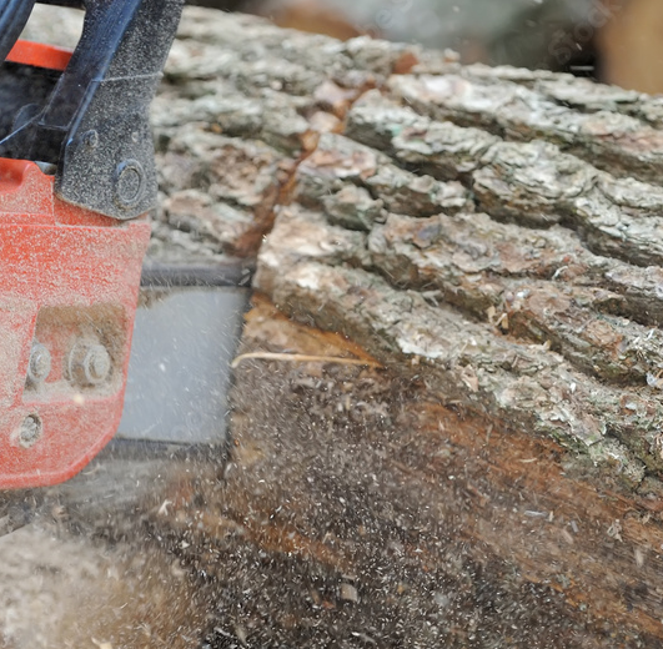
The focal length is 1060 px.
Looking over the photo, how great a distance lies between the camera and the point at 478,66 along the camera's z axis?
222 centimetres

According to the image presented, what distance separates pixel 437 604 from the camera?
6.03ft

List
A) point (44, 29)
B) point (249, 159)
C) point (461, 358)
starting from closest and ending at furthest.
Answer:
1. point (461, 358)
2. point (249, 159)
3. point (44, 29)

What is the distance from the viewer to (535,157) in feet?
6.41

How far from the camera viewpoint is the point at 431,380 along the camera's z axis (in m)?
1.79

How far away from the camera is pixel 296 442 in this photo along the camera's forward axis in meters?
1.87

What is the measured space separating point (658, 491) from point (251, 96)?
1.18m

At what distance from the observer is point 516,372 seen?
68.9 inches

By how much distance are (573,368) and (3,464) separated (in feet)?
2.94

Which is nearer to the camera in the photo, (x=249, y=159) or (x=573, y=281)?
(x=573, y=281)

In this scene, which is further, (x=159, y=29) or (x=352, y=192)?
(x=352, y=192)

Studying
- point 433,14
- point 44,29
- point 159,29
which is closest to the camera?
point 159,29

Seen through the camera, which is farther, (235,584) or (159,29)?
(235,584)

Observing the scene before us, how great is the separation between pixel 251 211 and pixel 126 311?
0.61 m

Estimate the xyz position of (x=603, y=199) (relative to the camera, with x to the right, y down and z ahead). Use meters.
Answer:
(0.47, -0.22, 1.89)

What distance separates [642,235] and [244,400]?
732mm

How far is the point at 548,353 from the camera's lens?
1765 millimetres

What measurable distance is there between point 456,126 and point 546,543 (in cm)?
78

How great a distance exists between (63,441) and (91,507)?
1.17 ft

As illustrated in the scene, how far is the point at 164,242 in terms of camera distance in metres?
2.06

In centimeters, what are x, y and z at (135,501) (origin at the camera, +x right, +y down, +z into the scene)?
(-34, 31, 185)

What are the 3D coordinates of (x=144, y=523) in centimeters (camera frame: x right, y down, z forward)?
(-33, 35, 188)

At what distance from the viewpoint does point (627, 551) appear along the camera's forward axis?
172cm
